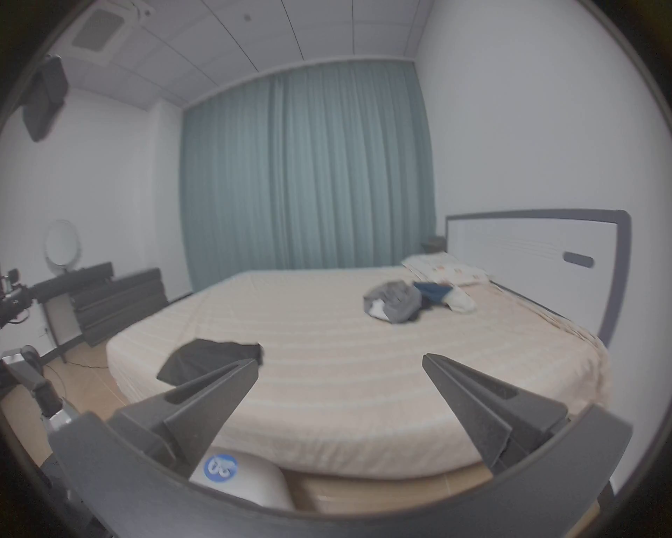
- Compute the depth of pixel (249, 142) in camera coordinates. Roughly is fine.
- around 1775 millimetres
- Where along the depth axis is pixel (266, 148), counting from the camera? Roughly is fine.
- around 1782 millimetres
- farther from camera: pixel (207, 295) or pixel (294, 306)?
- pixel (207, 295)
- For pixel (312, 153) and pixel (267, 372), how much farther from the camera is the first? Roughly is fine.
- around 1317 millimetres
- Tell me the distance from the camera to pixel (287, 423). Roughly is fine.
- around 309 millimetres
